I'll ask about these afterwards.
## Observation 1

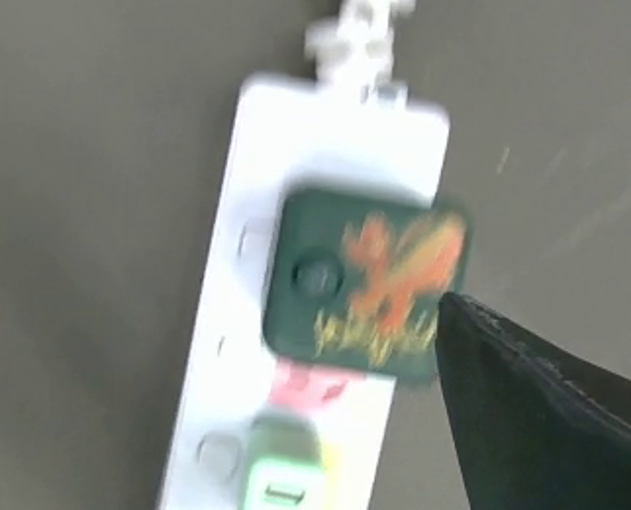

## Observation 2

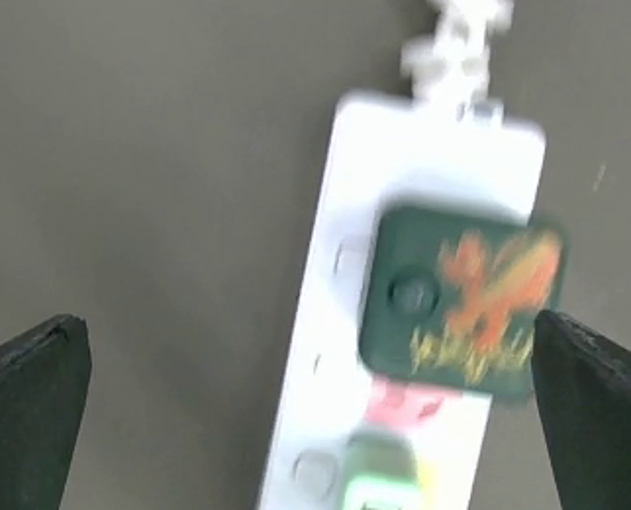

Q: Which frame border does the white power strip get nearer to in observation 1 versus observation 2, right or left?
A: left
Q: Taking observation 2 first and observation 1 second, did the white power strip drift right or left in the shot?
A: left
